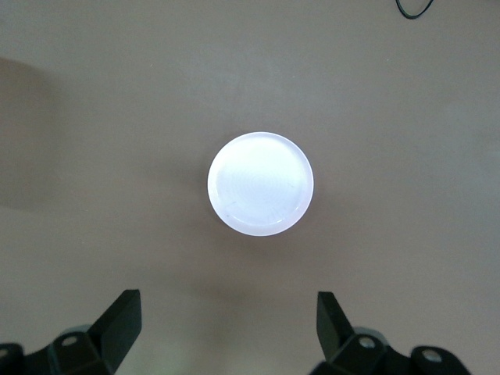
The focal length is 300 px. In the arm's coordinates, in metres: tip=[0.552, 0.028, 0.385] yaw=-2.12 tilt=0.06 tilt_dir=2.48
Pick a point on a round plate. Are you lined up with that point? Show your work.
Round plate: pixel (261, 183)
Going straight down, the gripper lands at: (245, 185)
Gap right in the image ≈ 0.029 m
Gap up in the image ≈ 0.002 m
Image right, in the arm's axes = (cos(yaw), sin(yaw)) = (cos(-2.12), sin(-2.12)) = (-0.522, -0.853)
Image up, in the arm's axes = (-sin(yaw), cos(yaw)) = (0.853, -0.522)
Move = gap right × image right + gap up × image up = 0.029 × (-0.522, -0.853) + 0.002 × (0.853, -0.522) = (-0.013, -0.026) m
Target = tip + move = (0.552, 0.028) + (-0.013, -0.026) = (0.539, 0.002) m
Distance to move = √((-0.013)² + (-0.026)²) = 0.029 m
Lined up (within 0.02 m)? 0.029 ≥ 0.02, so no
